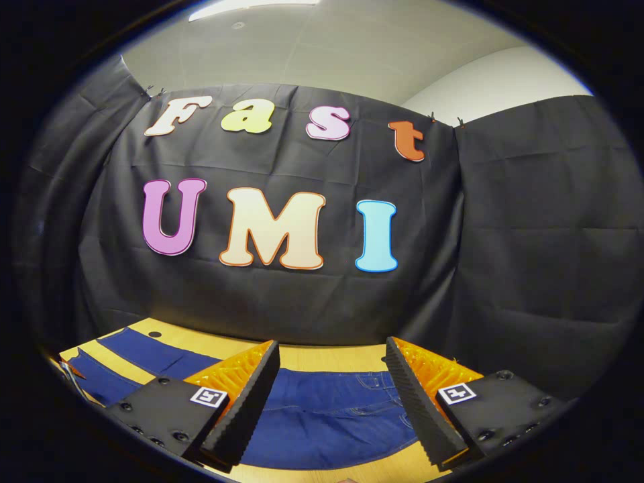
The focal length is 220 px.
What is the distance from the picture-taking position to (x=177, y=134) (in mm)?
652

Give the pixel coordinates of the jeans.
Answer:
(333,416)

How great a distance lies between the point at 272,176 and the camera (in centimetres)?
74.2

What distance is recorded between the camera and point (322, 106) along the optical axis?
0.831m

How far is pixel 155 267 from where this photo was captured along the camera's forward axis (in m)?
0.610

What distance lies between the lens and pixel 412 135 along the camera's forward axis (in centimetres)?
90.5

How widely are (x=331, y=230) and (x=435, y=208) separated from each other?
1.602ft

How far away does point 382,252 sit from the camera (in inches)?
30.04

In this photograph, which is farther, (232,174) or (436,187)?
(436,187)

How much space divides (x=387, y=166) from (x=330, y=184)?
284 mm

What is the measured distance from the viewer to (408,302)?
782mm

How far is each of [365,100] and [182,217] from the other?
1065 millimetres

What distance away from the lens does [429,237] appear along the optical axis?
81.0 cm

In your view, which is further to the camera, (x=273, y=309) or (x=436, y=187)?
(x=436, y=187)

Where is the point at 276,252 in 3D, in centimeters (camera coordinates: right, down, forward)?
(-15.3, 4.1, 70.1)

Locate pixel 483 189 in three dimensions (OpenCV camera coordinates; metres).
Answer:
(0.767, -0.292, 0.783)

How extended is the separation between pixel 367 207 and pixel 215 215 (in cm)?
55.7
